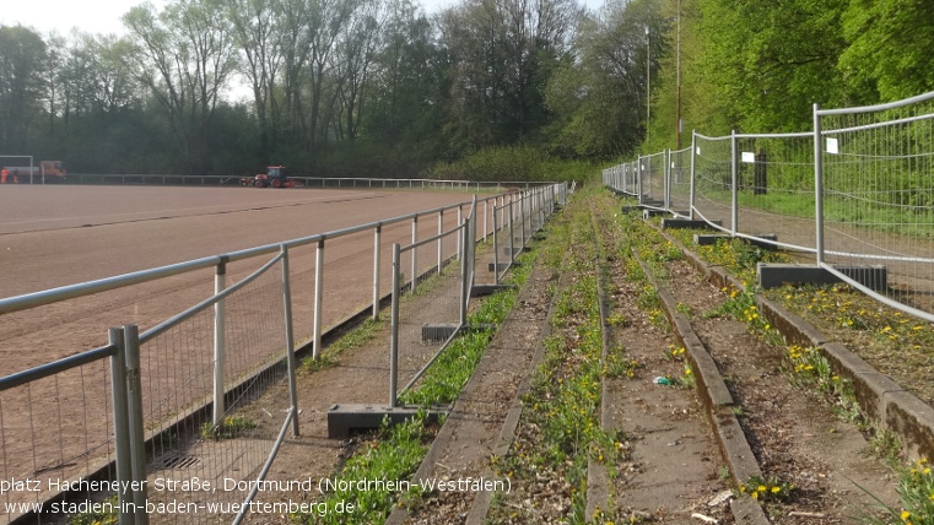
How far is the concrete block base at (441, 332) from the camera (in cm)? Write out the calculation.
Opposite edges: (421, 331), (456, 331)
Real span ≈ 33.4 cm
Apparent span = 456 - 421 = 35 px
Focal length ≈ 900 px
Depth = focal length × real span / apparent span = 900 × 33.4 / 35 = 858.9 cm
